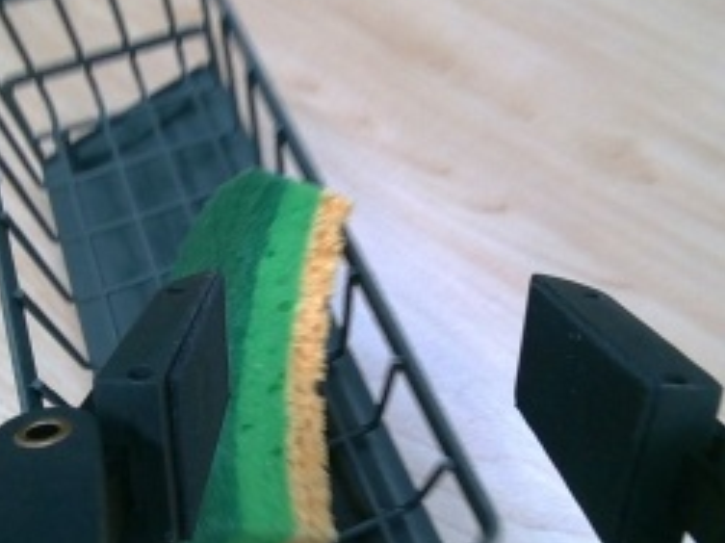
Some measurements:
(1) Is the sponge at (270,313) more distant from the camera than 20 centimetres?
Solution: Nope.
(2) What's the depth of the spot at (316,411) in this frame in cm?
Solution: 14.0 centimetres.
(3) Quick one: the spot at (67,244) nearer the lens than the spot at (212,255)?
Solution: Nope.
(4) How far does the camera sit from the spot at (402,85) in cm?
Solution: 34.0 centimetres.
